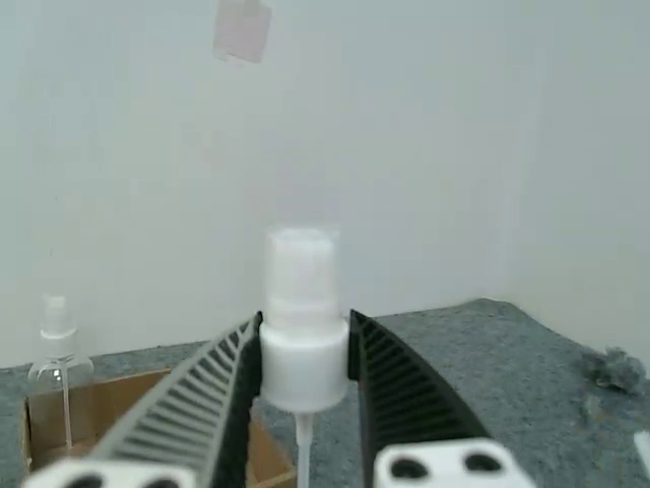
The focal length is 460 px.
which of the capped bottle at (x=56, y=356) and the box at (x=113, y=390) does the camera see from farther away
box
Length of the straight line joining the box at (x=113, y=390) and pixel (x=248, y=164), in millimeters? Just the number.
272
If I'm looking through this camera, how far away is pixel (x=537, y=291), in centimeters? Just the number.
75.5
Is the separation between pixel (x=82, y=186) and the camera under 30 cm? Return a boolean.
false
